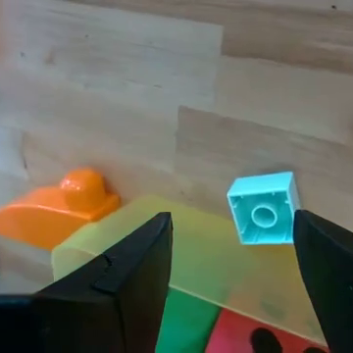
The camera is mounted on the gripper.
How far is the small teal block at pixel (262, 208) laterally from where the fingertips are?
1.6 cm right
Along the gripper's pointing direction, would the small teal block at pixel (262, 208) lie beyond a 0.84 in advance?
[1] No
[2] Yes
2
